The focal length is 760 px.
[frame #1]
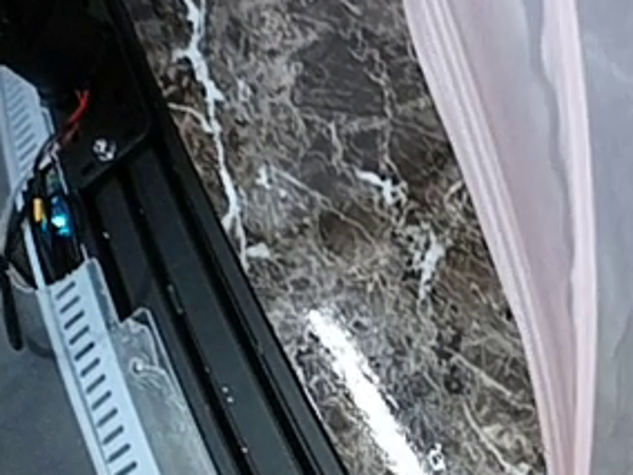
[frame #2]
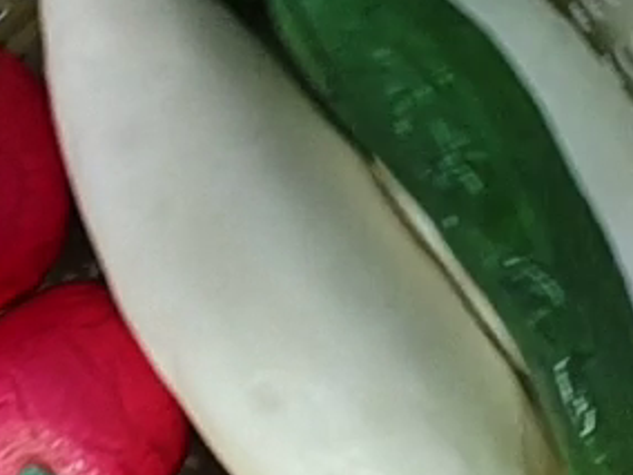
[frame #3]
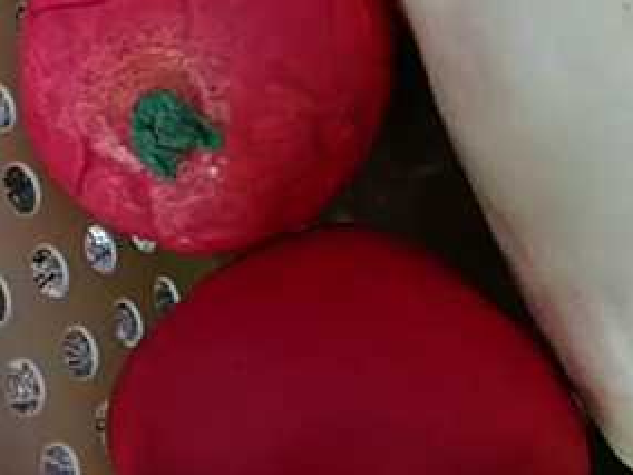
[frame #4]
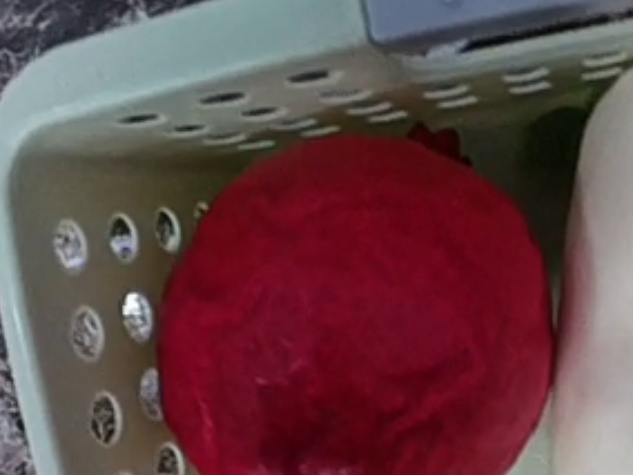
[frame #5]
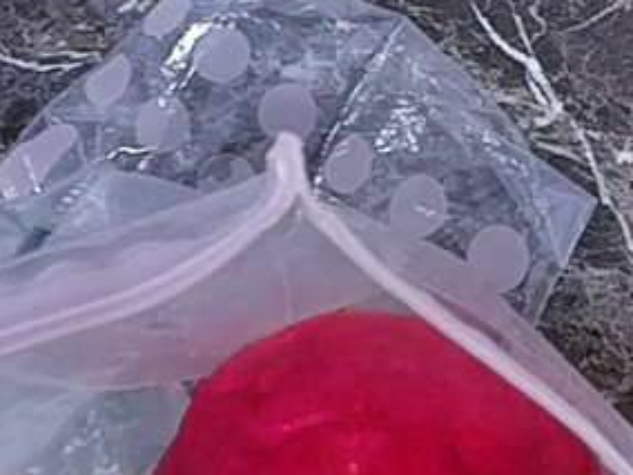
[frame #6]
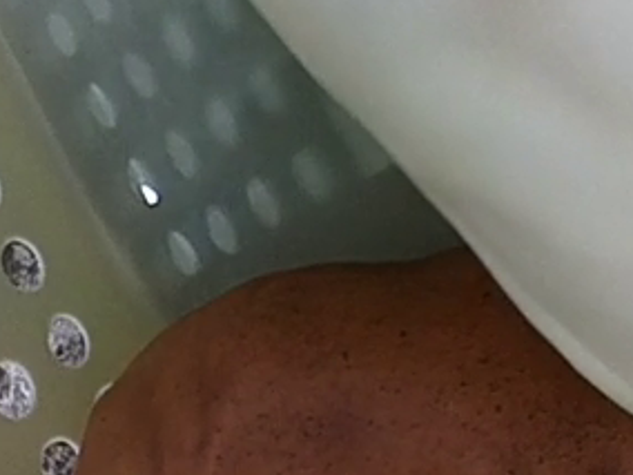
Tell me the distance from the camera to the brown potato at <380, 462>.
3.3 inches
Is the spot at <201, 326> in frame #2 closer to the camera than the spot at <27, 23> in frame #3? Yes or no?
no
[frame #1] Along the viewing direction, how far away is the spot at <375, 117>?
15.1 inches
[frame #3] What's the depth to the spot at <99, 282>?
5.2 inches
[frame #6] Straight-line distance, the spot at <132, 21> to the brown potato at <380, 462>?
3.2 inches
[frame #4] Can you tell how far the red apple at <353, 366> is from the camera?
4.3 inches
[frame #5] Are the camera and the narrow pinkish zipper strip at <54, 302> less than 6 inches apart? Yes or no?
no
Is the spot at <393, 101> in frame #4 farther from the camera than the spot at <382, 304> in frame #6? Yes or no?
yes
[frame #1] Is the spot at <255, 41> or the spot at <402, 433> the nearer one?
the spot at <402, 433>
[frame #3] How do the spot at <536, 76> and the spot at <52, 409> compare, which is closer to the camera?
the spot at <536, 76>
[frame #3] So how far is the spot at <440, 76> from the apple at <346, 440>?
2.0 inches
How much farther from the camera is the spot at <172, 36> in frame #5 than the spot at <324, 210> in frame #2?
9.4 inches
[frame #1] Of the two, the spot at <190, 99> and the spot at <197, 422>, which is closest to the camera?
the spot at <197, 422>
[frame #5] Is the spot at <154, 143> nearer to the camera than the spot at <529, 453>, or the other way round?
the spot at <529, 453>
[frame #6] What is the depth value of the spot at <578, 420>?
3.3 inches
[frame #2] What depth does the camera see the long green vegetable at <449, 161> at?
4.6 inches
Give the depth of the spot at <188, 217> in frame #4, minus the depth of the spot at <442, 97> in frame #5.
-7.7 inches
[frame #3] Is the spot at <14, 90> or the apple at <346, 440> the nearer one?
the apple at <346, 440>
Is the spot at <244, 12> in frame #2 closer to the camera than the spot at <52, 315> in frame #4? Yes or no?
no
